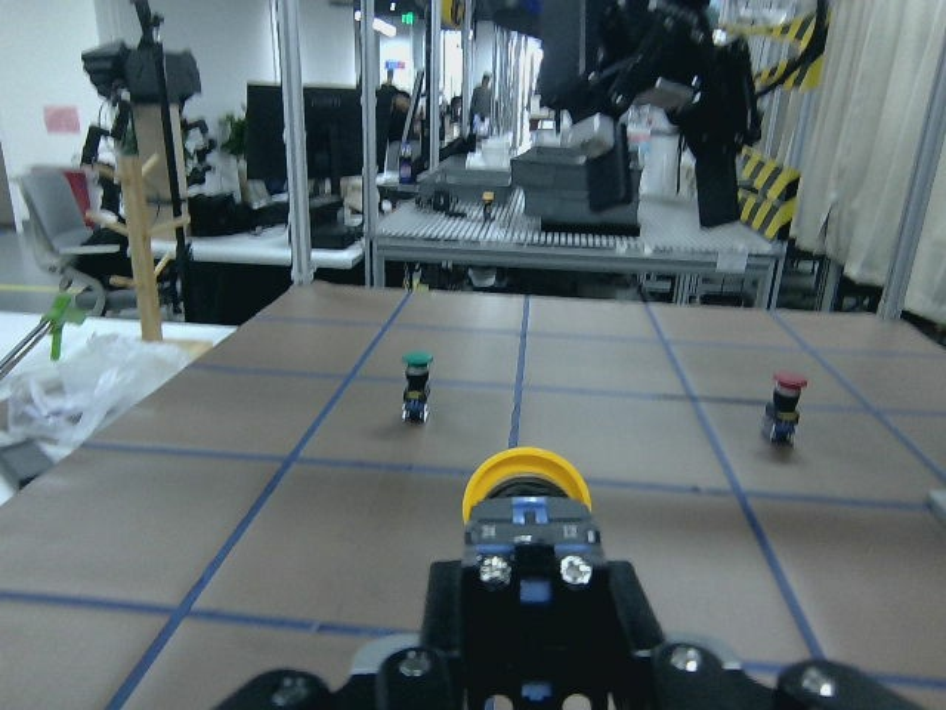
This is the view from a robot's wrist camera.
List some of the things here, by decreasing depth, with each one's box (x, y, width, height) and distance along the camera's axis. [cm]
green plastic clip: [41, 293, 45, 68], 116.8 cm
wooden stand: [89, 155, 100, 187], 109.8 cm
clear plastic bag: [7, 334, 182, 113], 94.1 cm

